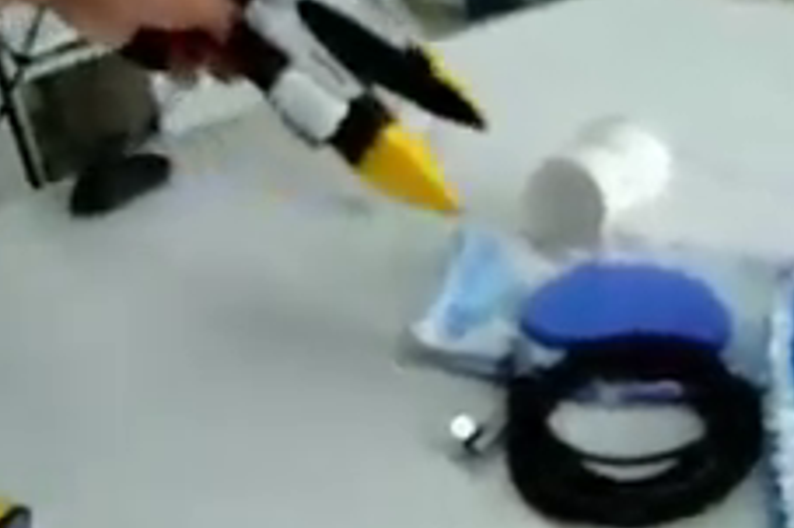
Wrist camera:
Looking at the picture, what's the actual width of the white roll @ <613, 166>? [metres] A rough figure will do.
about 0.05 m

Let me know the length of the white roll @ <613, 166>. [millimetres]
about 99 mm

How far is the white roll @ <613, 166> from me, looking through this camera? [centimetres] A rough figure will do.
about 41 cm

